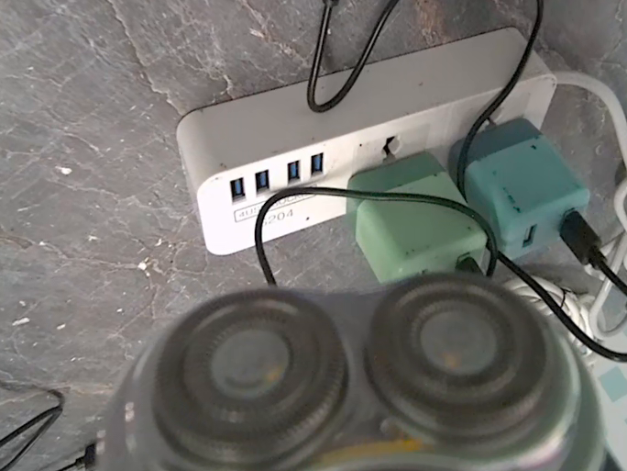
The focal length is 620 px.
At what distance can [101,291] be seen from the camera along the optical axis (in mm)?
293

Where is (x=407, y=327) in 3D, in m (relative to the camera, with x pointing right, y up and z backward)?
(0.010, -0.009, -0.068)

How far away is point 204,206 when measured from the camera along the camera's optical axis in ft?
0.74

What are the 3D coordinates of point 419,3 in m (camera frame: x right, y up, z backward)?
(0.043, 0.087, -0.232)

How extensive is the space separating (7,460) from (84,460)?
0.138ft

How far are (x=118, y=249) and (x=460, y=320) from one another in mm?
230

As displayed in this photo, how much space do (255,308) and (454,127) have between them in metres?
0.20

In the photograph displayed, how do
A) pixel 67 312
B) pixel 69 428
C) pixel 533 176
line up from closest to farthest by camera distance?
pixel 533 176 → pixel 67 312 → pixel 69 428

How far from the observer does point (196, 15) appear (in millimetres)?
199

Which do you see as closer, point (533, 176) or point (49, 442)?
point (533, 176)

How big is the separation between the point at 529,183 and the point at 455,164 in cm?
3.4

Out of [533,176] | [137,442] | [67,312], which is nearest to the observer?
[137,442]

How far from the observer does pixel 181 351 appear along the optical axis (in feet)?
0.22

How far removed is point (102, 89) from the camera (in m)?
0.21

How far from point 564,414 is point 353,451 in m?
0.02

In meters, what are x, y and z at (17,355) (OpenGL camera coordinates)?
(-0.134, -0.048, -0.306)

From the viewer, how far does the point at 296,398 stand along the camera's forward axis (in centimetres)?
6.5

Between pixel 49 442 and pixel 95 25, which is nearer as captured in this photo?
pixel 95 25

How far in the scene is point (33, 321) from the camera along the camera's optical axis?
0.955ft

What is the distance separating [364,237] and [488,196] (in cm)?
5.2

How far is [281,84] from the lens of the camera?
0.783 ft

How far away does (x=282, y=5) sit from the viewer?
8.23 inches

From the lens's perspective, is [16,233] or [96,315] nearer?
[16,233]
